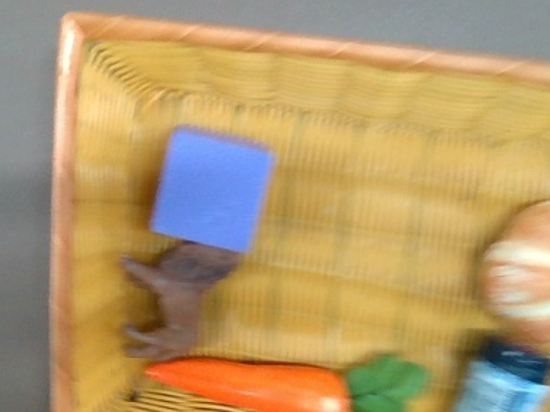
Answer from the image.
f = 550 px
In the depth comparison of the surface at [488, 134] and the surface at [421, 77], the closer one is the surface at [421, 77].
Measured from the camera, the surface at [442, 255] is 39.8 cm away.
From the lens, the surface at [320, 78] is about 33.6 cm away.
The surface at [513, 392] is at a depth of 36.4 cm.
